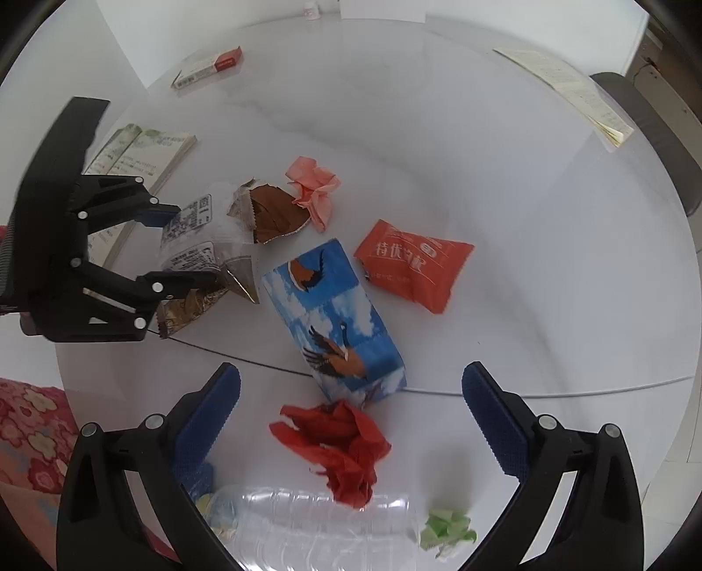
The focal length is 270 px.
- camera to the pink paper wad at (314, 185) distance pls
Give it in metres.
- Roughly 0.194 m.
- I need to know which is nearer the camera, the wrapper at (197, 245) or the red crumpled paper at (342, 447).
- the red crumpled paper
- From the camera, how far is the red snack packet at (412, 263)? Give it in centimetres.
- The depth is 16.3 cm.
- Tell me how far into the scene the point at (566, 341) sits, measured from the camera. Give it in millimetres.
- Maybe 162 mm.
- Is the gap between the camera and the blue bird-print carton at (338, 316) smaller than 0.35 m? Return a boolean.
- true
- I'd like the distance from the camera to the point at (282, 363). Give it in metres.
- The depth is 0.176 m.
